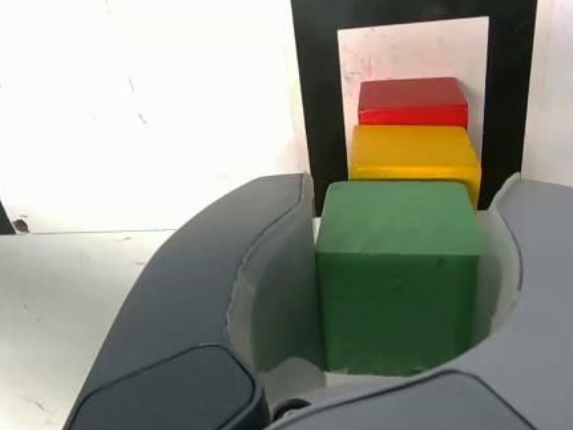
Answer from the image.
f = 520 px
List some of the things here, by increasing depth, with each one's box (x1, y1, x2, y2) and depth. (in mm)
- yellow block: [350, 125, 481, 206], 174 mm
- red block: [358, 77, 468, 128], 192 mm

